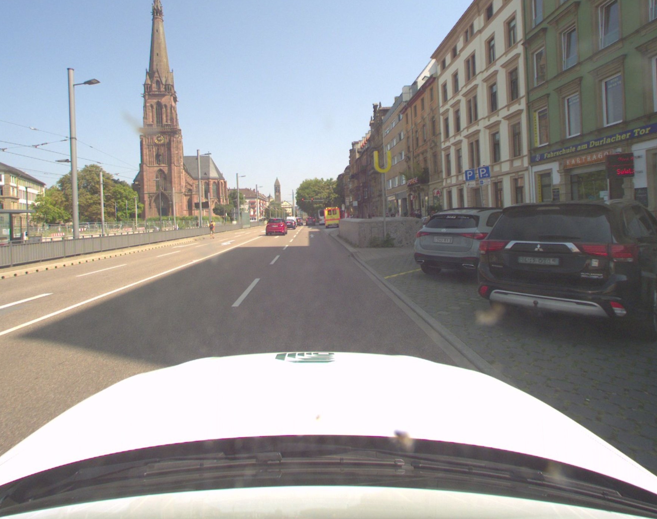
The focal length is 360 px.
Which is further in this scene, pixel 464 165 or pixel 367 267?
pixel 464 165

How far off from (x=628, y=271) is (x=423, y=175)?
37.7 m

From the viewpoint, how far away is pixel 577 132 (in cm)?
1929

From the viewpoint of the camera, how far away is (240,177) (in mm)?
55210

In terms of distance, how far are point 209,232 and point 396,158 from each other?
3136 centimetres

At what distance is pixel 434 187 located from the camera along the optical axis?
38358 millimetres

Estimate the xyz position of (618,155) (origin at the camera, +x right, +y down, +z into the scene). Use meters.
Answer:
(11.61, -4.23, 15.19)

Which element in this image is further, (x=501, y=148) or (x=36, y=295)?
(x=501, y=148)

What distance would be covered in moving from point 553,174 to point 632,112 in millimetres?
5421

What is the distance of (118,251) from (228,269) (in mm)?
12374

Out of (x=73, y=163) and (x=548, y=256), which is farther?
(x=73, y=163)

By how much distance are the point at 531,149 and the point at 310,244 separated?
46.9ft

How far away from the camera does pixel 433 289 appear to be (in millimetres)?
7662

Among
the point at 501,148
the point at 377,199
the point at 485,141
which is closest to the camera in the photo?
the point at 501,148

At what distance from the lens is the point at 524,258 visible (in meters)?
4.73

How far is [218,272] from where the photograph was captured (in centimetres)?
1048

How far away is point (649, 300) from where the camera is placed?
4226mm

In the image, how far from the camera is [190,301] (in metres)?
6.78

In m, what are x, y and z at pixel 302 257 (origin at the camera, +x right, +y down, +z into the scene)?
(-1.11, -0.13, 14.33)

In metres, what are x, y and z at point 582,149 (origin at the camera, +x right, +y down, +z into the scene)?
(12.21, -5.34, 17.99)

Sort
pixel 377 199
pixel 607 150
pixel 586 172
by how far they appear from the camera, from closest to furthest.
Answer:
pixel 607 150
pixel 586 172
pixel 377 199

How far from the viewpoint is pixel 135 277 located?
379 inches

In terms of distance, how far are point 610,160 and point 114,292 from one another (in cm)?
1835
